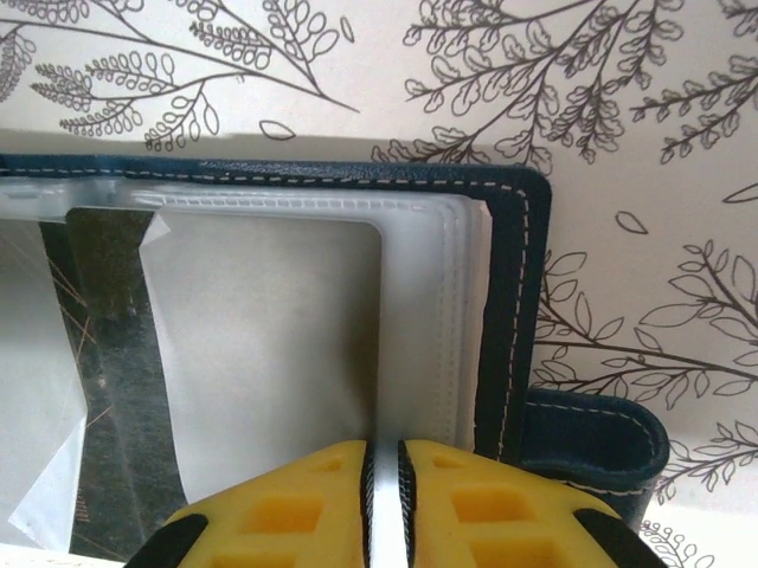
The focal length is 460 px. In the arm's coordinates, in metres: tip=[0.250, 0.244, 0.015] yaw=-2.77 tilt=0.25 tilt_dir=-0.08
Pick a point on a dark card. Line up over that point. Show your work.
Dark card: at (107, 391)
Going straight down, the gripper lands at: (388, 459)
Offset right in the picture ≈ -0.056 m
Offset up in the picture ≈ 0.013 m
Picture right, in the arm's axes = (cos(yaw), sin(yaw)) = (cos(-2.77), sin(-2.77)) = (-0.932, -0.363)
Picture up, in the arm's axes = (-sin(yaw), cos(yaw)) = (0.363, -0.932)
Move = offset right · picture right + offset up · picture up = -0.056 · (-0.932, -0.363) + 0.013 · (0.363, -0.932) = (0.057, 0.008) m
Target = tip + move = (0.250, 0.244) + (0.057, 0.008) = (0.307, 0.252) m
Length of the move = √(0.057² + 0.008²) = 0.058 m
Lined up to begin with (within 0.02 m)? 0.058 ≥ 0.02, so no
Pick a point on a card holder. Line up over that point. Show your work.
Card holder: at (509, 308)
Going straight down, the gripper lands at: (388, 459)
Offset right in the picture ≈ 0.022 m
Offset up in the picture ≈ 0.034 m
Picture right, in the arm's axes = (cos(yaw), sin(yaw)) = (cos(-2.77), sin(-2.77)) = (-0.932, -0.363)
Picture up, in the arm's axes = (-sin(yaw), cos(yaw)) = (0.363, -0.932)
Move = offset right · picture right + offset up · picture up = 0.022 · (-0.932, -0.363) + 0.034 · (0.363, -0.932) = (-0.008, -0.040) m
Target = tip + move = (0.250, 0.244) + (-0.008, -0.040) = (0.242, 0.204) m
Length of the move = √((-0.008)² + (-0.040)²) = 0.041 m
Lined up to begin with (within 0.02 m)? 0.041 ≥ 0.02, so no
